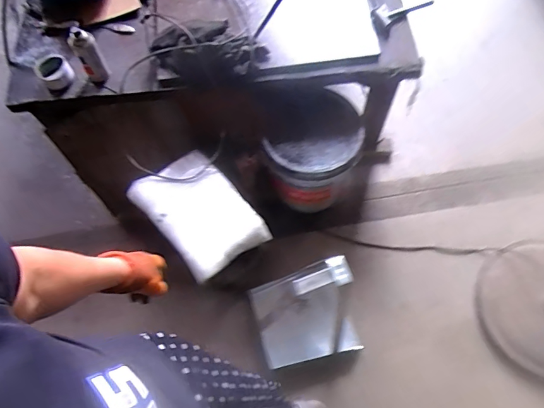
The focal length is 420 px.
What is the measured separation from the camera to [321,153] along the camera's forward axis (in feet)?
3.884

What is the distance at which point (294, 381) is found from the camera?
1.214 m

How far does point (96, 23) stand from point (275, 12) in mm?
493

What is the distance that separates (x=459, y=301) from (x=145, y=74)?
1147mm

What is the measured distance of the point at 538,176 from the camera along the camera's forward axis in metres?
1.508

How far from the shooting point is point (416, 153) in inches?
59.98

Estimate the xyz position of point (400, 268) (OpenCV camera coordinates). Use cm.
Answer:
(42.3, 21.3, 138.0)

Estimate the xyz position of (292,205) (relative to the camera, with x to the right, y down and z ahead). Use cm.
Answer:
(7.0, 0.5, 141.3)

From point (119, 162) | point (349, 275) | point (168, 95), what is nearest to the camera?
point (349, 275)

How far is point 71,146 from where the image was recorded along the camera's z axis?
1.199 metres

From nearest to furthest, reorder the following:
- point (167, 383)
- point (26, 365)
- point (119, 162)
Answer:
point (26, 365) < point (167, 383) < point (119, 162)

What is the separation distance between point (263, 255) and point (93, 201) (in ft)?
1.993

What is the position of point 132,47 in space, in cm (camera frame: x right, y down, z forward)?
(-40.2, -45.2, 120.9)

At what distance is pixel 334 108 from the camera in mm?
1313

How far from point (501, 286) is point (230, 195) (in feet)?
2.910

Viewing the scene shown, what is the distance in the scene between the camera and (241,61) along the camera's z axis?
1.117 m

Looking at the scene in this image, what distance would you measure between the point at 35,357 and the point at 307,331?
1046 mm

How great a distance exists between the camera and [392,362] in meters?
1.286

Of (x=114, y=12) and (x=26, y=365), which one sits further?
(x=114, y=12)

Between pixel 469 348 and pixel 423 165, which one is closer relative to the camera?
pixel 469 348

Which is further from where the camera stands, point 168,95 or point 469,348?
point 469,348

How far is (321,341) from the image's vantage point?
120.3 cm

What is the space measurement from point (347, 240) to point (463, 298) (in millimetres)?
402
